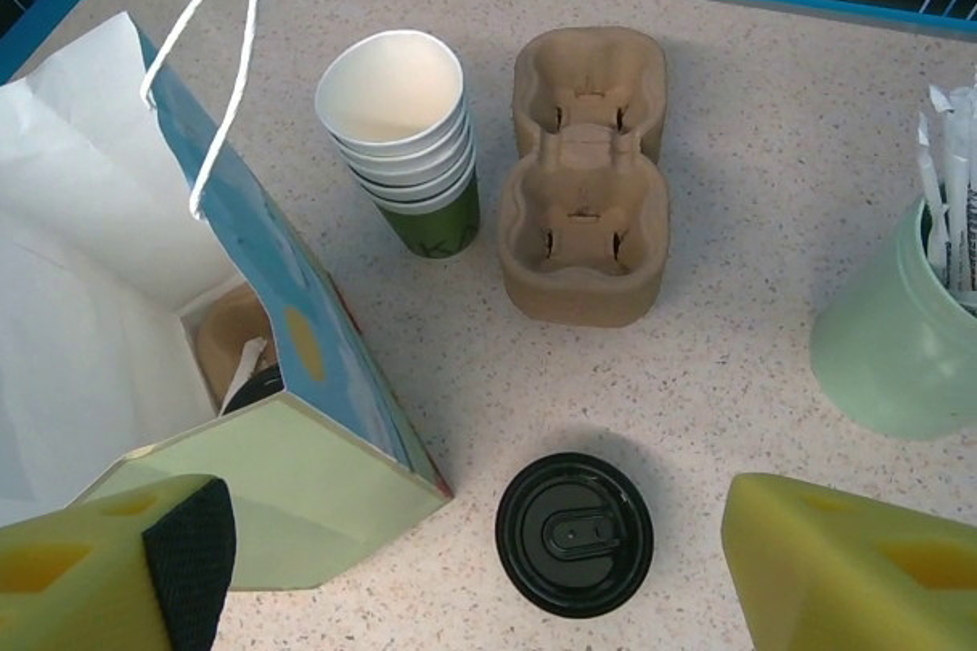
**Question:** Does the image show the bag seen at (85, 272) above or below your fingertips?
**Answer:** In the image, the bag seen at (85, 272) is above the fingertips.

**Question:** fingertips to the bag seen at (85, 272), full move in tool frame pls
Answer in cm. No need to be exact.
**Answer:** In the gripper frame, the offset from the fingertips to the bag seen at (85, 272) is 22 cm left, 9 cm down and 26 cm forward.

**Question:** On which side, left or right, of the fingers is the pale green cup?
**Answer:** Aligning the TCP with the pale green cup requires a shift to the right.

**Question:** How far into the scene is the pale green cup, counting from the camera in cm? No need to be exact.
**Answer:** From the viewpoint of this photo, the pale green cup is 33 cm away.

